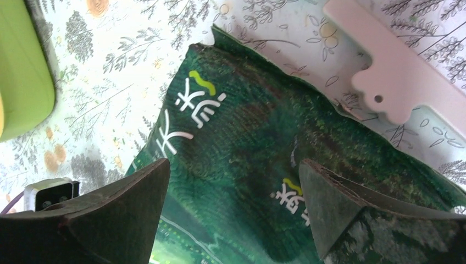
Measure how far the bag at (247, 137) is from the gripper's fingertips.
roughly 2.7 centimetres
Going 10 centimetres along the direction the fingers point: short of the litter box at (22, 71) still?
yes
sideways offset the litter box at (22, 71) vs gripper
left 27.6 centimetres
